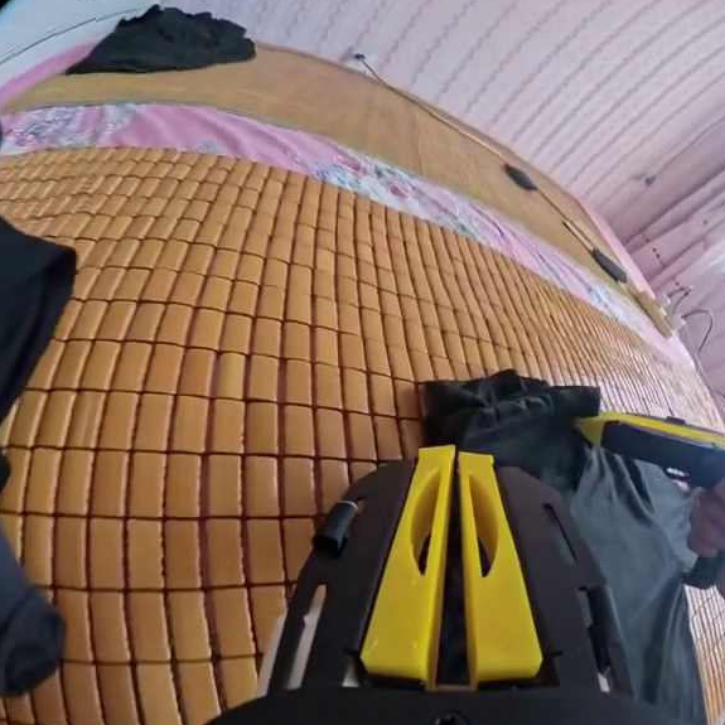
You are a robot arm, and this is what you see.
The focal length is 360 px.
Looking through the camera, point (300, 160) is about 0.50 m away.
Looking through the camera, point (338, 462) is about 0.24 m away.
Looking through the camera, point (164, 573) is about 0.16 m away.
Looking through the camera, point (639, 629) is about 0.21 m away.
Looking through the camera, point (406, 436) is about 0.27 m away.
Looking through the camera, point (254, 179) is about 0.42 m away.
